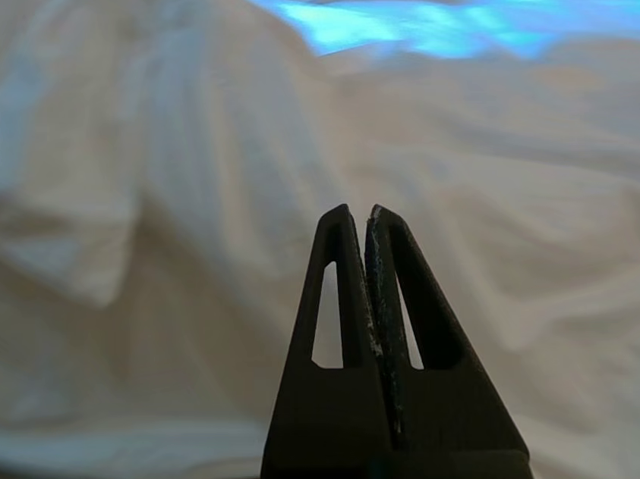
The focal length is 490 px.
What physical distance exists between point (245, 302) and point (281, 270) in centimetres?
3.2

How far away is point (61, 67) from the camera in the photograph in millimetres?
343

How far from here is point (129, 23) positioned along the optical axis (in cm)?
39.7

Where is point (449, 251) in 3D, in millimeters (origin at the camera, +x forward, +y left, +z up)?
(305, -81, -7)

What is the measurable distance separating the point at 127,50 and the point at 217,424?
346 millimetres

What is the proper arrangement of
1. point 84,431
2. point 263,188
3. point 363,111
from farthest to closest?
point 84,431 > point 363,111 > point 263,188

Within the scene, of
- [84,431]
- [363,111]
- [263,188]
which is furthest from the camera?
[84,431]

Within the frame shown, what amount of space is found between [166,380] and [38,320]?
0.414ft

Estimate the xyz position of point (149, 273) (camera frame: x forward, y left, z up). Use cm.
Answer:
(41.1, 14.3, -2.9)

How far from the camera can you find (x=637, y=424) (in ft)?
1.065

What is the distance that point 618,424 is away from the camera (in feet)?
1.068

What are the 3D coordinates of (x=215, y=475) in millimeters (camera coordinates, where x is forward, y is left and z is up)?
(469, 100, -227)

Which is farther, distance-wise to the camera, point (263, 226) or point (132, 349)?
point (132, 349)

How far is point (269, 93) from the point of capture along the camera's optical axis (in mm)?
318

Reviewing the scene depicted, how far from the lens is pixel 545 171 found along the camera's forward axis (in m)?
0.354

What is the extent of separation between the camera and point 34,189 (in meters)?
0.318

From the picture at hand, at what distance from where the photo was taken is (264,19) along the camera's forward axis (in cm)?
34.6

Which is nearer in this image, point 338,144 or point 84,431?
point 338,144

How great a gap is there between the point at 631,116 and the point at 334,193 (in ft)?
0.960

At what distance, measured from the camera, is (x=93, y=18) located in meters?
0.382

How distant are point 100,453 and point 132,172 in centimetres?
30.6

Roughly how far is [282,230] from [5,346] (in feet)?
1.084

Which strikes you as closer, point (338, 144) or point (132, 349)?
point (338, 144)
